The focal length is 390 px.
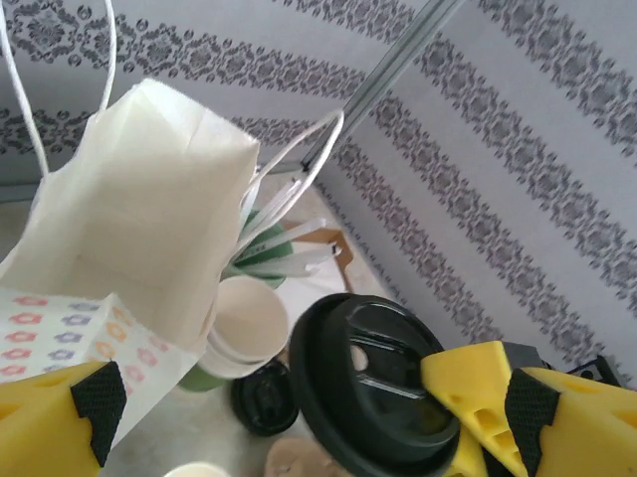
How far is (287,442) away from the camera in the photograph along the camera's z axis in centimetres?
44.2

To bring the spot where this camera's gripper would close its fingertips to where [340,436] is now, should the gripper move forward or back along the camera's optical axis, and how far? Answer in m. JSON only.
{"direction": "forward", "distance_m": 0.051}

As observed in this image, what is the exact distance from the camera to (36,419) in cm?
6.7

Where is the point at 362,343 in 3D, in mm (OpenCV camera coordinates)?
(22, 43, 167)

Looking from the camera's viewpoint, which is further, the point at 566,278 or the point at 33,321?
the point at 566,278

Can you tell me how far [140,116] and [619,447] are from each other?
0.354m

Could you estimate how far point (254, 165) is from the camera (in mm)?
333

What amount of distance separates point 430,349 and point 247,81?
0.531 m

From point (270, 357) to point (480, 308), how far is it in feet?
1.779

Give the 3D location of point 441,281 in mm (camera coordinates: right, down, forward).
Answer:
(267, 82, 805)

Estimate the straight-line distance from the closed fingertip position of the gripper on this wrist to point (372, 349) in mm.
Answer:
80

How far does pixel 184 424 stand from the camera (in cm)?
43.7

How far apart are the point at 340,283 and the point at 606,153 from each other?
1.521 feet

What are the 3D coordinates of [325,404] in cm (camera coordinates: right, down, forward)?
(0.5, 6.3, 15.0)

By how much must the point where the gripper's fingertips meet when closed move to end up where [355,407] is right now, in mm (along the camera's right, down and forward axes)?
(15, 27, 50)

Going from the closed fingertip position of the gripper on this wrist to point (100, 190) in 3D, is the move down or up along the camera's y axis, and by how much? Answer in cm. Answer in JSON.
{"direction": "up", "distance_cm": 8.3}

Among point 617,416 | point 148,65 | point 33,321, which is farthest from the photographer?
point 148,65

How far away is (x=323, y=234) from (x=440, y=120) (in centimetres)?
30.9

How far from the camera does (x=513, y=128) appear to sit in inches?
26.13

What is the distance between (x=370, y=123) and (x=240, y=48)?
1.226 feet

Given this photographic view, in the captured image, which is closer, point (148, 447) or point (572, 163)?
point (148, 447)

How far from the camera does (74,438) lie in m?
0.077

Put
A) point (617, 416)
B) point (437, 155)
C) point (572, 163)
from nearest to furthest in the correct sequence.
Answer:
point (617, 416) < point (572, 163) < point (437, 155)

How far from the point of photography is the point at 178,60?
0.493 m

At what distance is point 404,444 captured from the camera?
0.474ft

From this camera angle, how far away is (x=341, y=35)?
63.1 centimetres

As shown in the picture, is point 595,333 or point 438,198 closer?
point 595,333
